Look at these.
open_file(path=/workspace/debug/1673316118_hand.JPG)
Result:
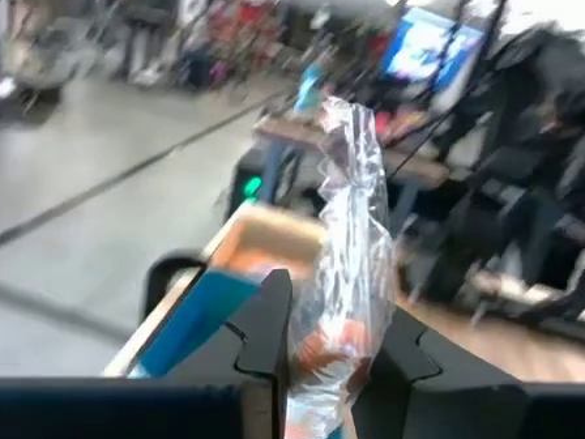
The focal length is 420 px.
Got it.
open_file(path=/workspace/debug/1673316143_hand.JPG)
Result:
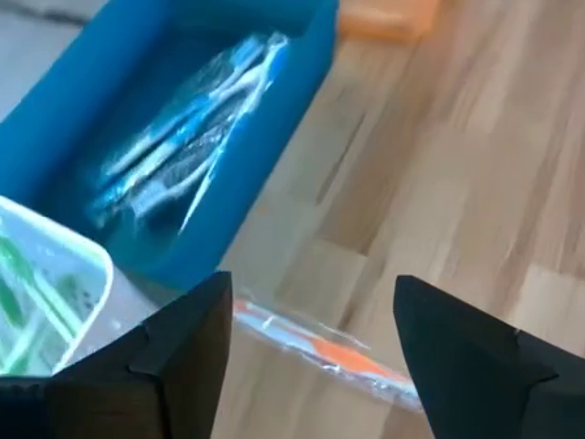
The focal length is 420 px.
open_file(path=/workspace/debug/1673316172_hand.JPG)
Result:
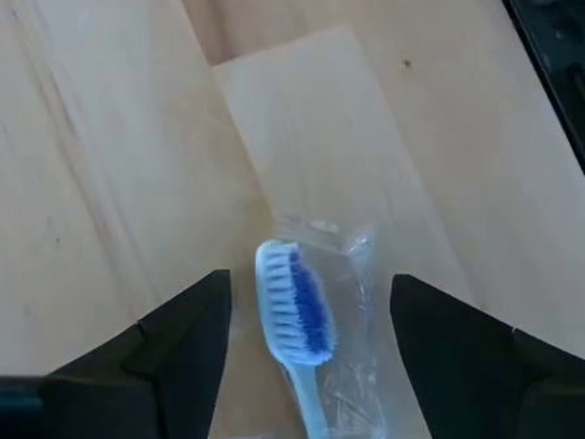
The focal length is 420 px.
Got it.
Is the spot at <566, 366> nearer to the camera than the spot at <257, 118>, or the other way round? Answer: The spot at <566, 366>
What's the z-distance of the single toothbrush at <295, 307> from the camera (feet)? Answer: 0.4ft
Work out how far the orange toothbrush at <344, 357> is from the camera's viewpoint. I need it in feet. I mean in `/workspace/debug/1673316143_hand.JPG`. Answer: 0.8ft
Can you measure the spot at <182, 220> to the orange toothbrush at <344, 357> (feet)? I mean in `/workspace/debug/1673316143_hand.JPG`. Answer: 0.5ft
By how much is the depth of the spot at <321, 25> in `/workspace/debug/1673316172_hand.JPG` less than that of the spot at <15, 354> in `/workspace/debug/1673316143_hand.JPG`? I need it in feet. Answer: 0.3ft
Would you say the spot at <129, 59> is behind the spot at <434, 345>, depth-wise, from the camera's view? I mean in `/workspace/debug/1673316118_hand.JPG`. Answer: Yes
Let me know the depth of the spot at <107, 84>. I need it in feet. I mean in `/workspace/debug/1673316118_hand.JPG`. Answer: 17.9ft
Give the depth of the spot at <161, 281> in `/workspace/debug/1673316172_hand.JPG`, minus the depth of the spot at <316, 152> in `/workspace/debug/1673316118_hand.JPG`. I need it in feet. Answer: -5.3ft
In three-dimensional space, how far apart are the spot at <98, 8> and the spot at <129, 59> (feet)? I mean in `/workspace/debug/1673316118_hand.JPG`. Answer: 2.3ft
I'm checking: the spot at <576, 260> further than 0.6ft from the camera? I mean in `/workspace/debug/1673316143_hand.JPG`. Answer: Yes
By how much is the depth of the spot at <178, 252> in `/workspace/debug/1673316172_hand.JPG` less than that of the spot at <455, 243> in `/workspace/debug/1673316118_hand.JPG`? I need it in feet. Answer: 1.9ft
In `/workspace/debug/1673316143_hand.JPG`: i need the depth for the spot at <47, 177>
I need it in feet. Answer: 1.1ft
